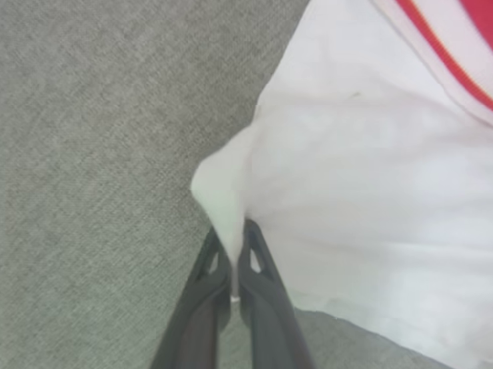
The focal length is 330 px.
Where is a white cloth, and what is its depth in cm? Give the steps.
Pixel: (401, 204)
Endpoints: (318, 311), (463, 111)
Apparent span = sqrt((463 - 318)^2 + (311 - 111)^2) = 247 px
Physical span: about 9.0 cm
Distance from the camera = focal length * physical span / apparent span = 330 * 9.0 / 247 = 12.0 cm
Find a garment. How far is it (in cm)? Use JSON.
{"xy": [446, 205], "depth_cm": 11.3}
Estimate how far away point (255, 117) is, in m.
0.12
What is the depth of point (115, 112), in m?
0.12
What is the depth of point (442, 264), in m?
0.12
